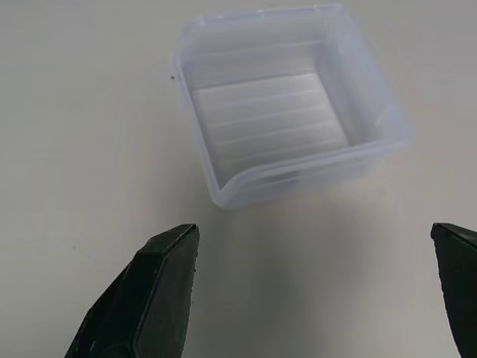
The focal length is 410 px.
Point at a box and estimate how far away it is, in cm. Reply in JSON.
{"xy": [300, 169], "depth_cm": 20.1}
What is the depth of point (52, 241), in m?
0.191
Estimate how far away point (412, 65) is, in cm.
28.5
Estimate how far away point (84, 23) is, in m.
0.251
